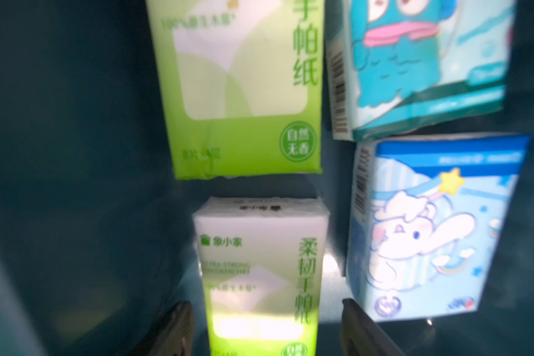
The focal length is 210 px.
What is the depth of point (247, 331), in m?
0.093
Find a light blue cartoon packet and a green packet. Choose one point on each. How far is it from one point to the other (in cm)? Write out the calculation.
Light blue cartoon packet: pixel (418, 36), depth ≈ 6.1 cm
Green packet: pixel (238, 31), depth ≈ 6.2 cm
Difference across the image ≈ 5.2 cm
Depth difference = 6.2 − 6.1 = 0.1 cm
Total distance = √(difference across the image² + depth difference²) = √(5.2² + 0.1²) = 5.2 cm
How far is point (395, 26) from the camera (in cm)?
6.0
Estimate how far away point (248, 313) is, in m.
0.090
